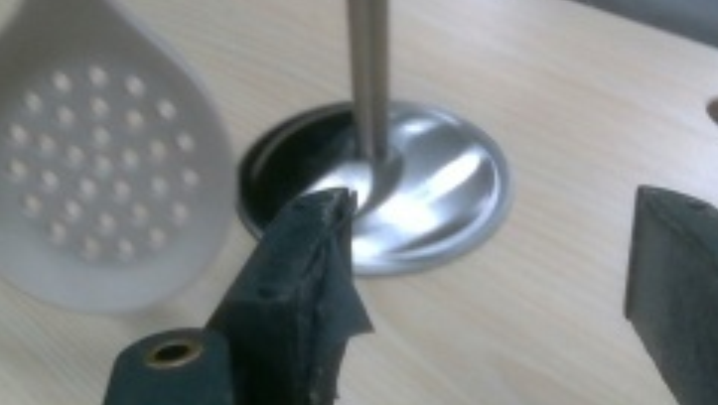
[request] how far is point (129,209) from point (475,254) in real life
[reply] Looks like 15.6cm.
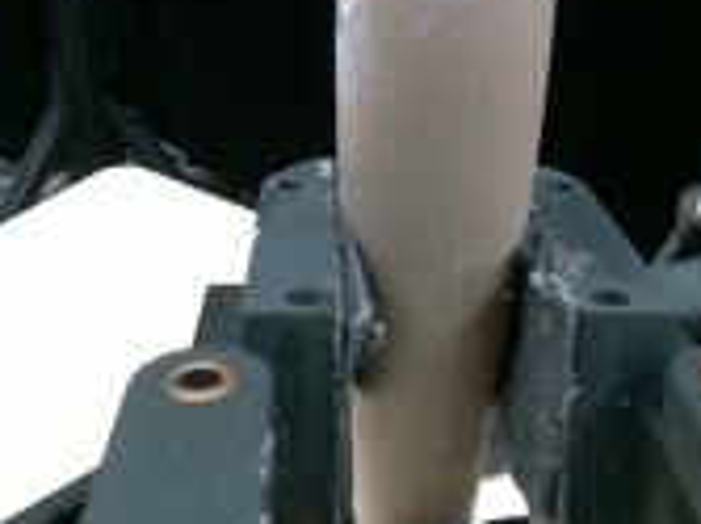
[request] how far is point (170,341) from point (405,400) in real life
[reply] Looks like 45.6cm.
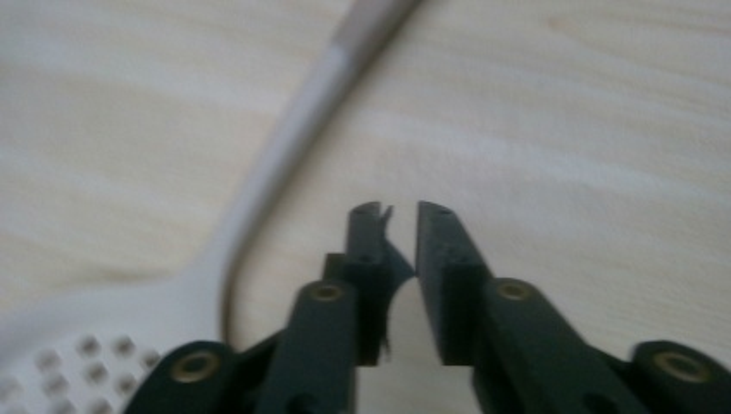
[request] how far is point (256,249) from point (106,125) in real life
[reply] Looks like 9.4cm.
